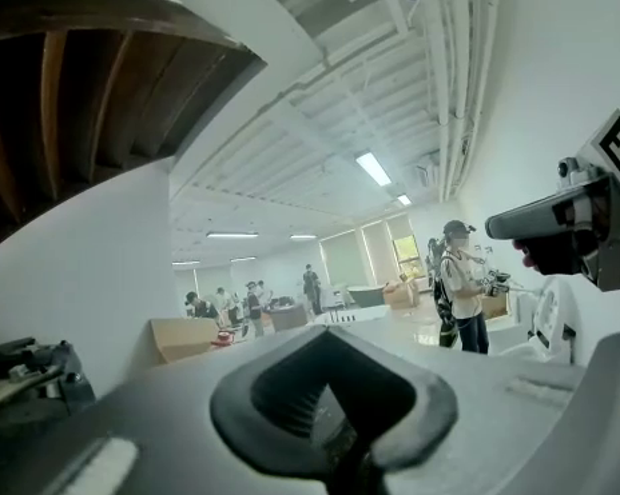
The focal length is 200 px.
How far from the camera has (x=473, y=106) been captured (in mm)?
1176

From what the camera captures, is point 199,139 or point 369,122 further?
point 369,122

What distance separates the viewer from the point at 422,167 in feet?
8.921

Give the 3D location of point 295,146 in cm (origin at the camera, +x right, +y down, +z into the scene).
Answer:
(-16.2, -109.1, 200.1)

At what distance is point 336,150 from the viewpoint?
6.397 feet

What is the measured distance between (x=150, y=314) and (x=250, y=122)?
157.0cm

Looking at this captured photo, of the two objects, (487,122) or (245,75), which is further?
(487,122)

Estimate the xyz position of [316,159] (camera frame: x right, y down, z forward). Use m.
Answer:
(0.066, -1.081, 2.318)

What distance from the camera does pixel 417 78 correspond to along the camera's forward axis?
122.6 centimetres

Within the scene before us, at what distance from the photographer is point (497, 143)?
131.4 cm

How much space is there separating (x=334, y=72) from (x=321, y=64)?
3.89 inches

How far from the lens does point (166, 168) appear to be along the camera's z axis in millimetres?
1513

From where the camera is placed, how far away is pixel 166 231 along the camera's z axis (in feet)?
4.858

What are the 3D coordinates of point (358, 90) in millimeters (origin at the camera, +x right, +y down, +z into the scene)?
(389, -1291, 1331)

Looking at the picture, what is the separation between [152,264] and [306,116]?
1772 mm

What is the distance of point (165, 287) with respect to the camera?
1402mm

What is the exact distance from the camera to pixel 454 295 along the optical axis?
4.664 ft

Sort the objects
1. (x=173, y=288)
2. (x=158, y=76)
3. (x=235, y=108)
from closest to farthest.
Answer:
(x=158, y=76)
(x=235, y=108)
(x=173, y=288)

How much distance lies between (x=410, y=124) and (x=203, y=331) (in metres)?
2.900

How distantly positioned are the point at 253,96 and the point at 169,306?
1.623 metres

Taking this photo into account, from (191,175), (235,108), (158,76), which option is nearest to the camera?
(158,76)

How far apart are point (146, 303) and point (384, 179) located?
9.504ft

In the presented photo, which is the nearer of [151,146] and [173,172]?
[151,146]
